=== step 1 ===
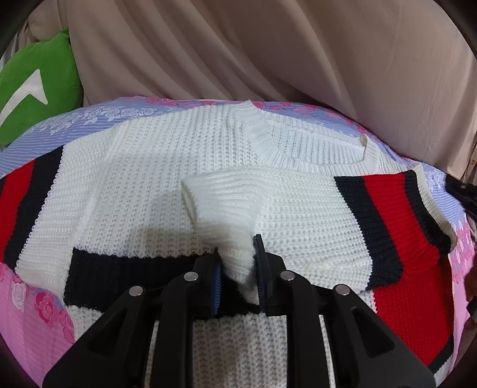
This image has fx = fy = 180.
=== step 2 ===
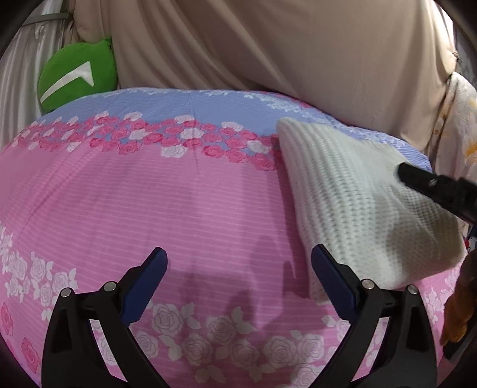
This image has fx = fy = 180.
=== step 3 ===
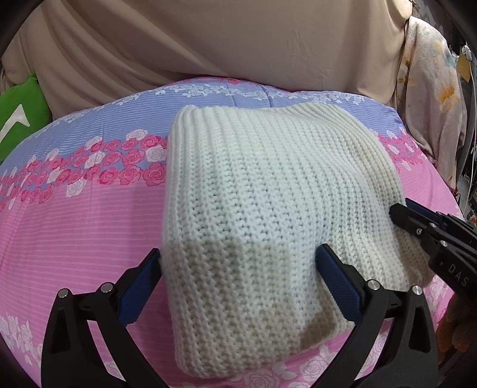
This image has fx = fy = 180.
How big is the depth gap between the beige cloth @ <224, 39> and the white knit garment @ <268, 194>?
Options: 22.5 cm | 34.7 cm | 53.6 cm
22.5 cm
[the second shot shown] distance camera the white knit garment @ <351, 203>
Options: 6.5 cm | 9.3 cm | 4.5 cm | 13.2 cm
13.2 cm
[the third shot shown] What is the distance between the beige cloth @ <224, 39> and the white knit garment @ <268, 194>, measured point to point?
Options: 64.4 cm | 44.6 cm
44.6 cm
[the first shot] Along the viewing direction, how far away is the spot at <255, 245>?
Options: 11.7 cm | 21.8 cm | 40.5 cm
11.7 cm
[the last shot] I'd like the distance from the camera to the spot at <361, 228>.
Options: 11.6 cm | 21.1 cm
11.6 cm
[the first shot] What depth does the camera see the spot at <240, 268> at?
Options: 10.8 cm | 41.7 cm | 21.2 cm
10.8 cm
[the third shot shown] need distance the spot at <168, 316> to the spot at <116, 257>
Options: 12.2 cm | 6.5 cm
6.5 cm
